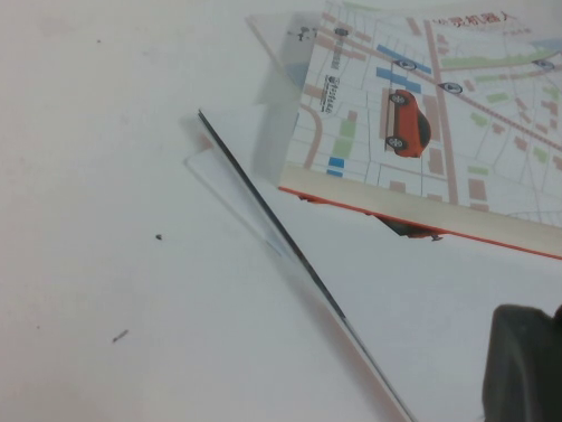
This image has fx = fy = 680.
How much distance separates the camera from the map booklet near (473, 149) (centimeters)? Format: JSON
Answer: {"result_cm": 36}
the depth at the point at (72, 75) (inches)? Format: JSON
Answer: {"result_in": 15}
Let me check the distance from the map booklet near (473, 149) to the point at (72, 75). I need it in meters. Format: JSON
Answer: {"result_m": 0.22}
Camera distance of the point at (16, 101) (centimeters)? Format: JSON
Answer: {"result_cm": 37}
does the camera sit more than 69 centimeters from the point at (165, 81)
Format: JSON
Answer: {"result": false}
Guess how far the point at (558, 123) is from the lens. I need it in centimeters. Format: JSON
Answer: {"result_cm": 39}
